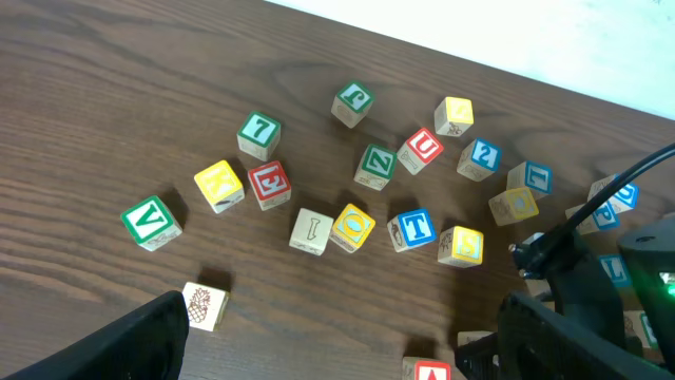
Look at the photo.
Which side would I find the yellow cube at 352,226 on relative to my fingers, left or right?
Right.

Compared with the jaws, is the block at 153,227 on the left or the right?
Left.

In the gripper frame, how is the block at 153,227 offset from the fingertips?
Left by 5.7 inches / down by 2.8 inches / forward by 6.1 inches.

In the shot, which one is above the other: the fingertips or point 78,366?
The fingertips.

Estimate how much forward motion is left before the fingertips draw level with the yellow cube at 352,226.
Around 7.2 inches.

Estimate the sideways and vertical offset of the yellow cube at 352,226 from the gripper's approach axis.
Right by 0.4 inches / down by 3.4 inches.

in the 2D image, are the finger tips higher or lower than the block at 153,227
Lower.

